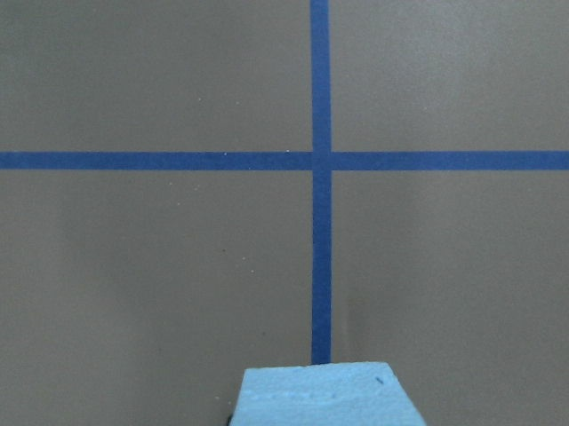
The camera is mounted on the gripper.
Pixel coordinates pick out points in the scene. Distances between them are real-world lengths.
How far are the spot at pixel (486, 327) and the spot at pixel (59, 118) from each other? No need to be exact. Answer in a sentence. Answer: They're about 254 mm apart.
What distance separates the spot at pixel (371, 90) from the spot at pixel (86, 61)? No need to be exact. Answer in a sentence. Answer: The distance is about 159 mm.
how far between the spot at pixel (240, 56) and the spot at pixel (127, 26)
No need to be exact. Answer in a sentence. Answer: It comes to 67 mm.
